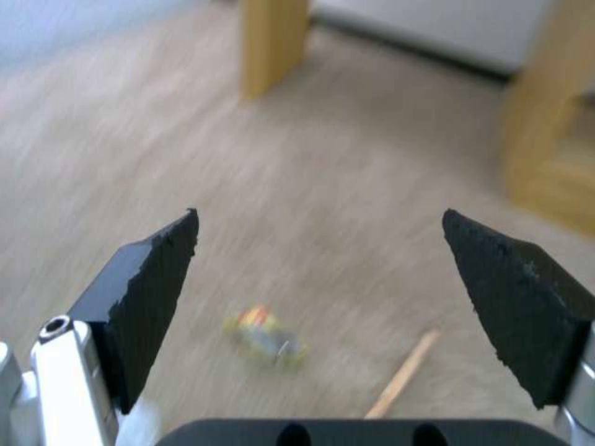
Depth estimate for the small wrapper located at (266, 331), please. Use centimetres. 37.6 centimetres
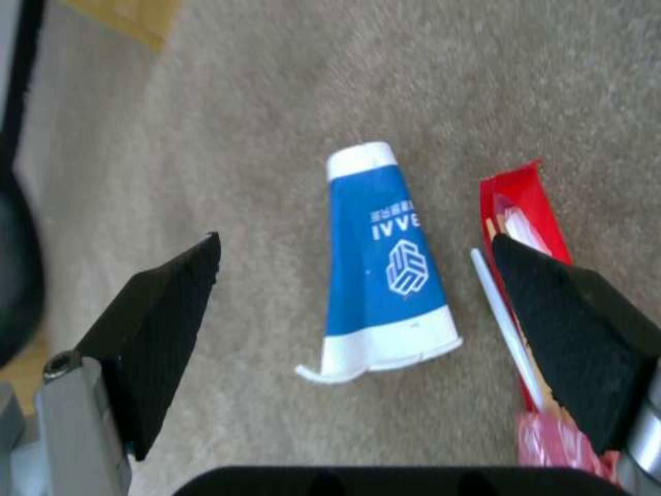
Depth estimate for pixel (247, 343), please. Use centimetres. 31.8 centimetres
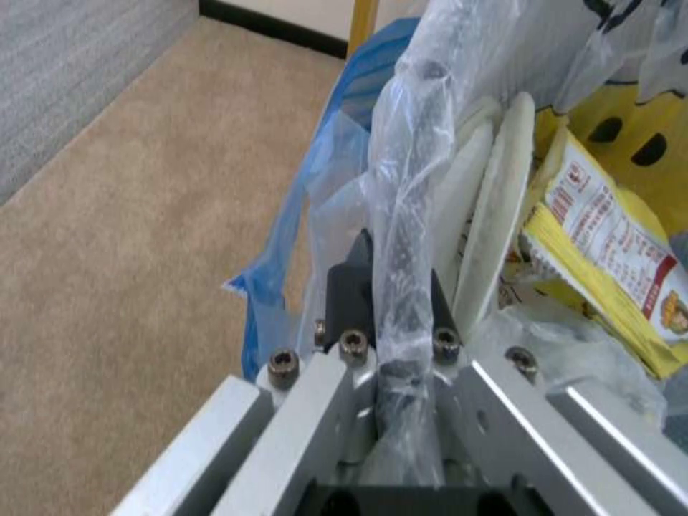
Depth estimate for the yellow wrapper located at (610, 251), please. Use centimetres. 17.1 centimetres
